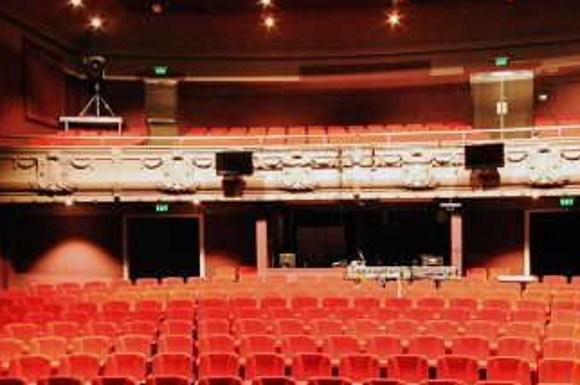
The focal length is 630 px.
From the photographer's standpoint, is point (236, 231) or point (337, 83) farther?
point (337, 83)

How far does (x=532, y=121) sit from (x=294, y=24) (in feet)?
21.0

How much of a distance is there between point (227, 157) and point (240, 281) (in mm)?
2422

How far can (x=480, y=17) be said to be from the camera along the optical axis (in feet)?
51.9

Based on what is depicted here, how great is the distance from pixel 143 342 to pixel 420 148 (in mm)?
7083

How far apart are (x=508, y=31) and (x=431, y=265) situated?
6.62 meters

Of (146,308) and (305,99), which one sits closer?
(146,308)

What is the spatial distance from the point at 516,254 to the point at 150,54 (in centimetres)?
1046

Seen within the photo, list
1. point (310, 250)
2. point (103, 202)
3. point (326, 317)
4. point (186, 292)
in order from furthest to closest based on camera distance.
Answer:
point (310, 250), point (103, 202), point (186, 292), point (326, 317)

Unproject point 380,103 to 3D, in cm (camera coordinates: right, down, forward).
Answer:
(258, -249, 1795)

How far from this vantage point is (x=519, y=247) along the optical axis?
1363 centimetres

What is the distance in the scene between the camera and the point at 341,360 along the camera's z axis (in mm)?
6127

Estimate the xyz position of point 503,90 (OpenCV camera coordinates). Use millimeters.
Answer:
(5026, -2379, 14860)

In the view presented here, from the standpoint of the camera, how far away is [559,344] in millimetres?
6275

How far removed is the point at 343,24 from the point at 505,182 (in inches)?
265

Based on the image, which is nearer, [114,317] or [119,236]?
[114,317]

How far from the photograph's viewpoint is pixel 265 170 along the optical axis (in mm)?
12824

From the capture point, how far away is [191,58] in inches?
669

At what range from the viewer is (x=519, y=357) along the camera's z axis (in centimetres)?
611

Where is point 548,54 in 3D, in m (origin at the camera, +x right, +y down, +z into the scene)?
(6.27, -3.32, 15.32)

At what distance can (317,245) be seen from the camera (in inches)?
629

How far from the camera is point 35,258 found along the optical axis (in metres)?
14.1

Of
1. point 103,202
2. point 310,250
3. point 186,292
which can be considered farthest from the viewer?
point 310,250
